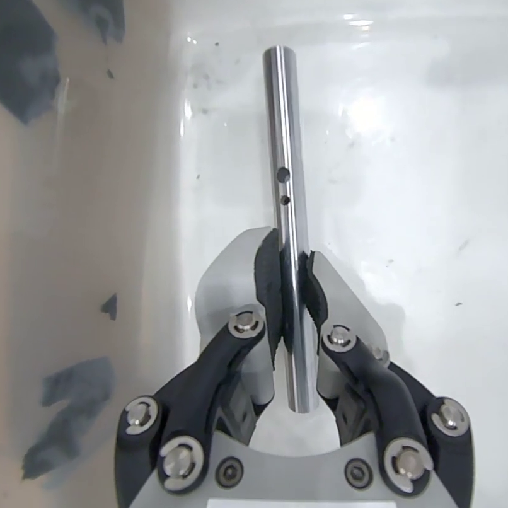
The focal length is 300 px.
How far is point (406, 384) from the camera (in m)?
0.080
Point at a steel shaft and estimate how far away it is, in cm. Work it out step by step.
Location: (285, 144)
Opposite edges: (278, 45), (305, 412)
Span in pixels = √((305 − 278)² + (412 − 45)²) = 368 px
Real span ≈ 15.3 cm
Distance = focal length × real span ÷ span in pixels = 300 × 15.3 ÷ 368 = 12.5 cm
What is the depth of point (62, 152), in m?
0.085
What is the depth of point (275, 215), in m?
0.125
